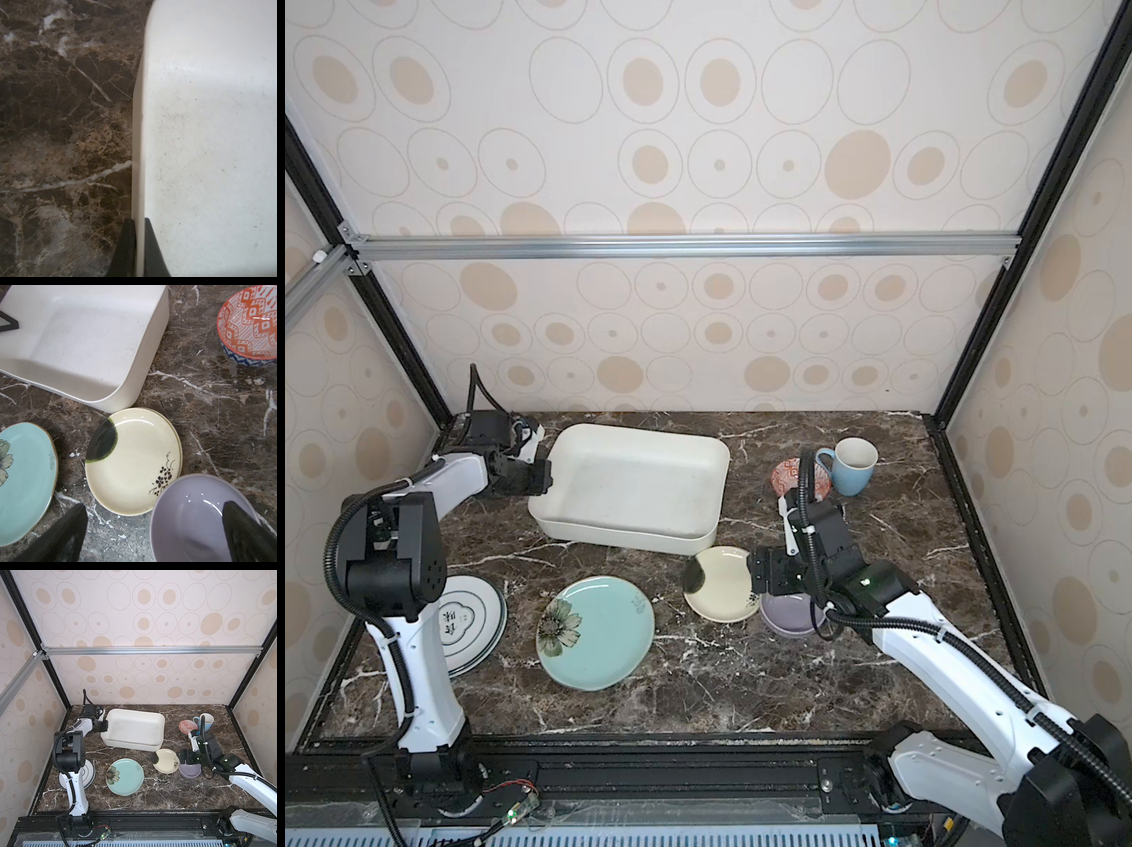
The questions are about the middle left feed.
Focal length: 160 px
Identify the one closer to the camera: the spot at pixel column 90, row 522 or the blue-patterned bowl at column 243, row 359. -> The blue-patterned bowl at column 243, row 359.
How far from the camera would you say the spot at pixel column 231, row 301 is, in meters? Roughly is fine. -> 0.22 m.
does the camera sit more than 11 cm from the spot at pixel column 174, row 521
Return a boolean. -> True
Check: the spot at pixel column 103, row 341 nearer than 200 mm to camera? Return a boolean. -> False
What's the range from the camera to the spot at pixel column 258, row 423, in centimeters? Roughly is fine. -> 21 cm.
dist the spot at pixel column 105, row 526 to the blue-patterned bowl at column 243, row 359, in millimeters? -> 310 mm.
